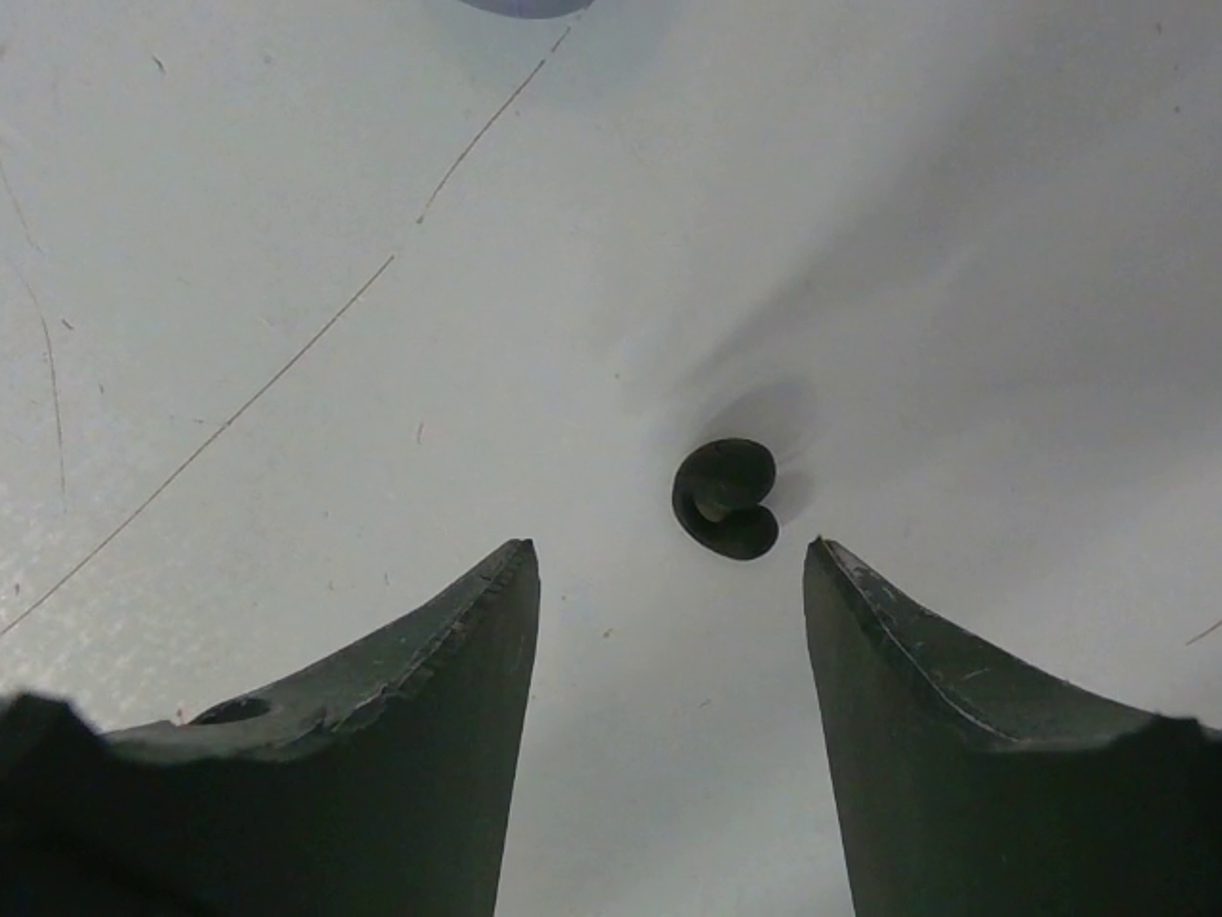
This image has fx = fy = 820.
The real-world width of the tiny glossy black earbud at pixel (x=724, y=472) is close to 0.8 inches.
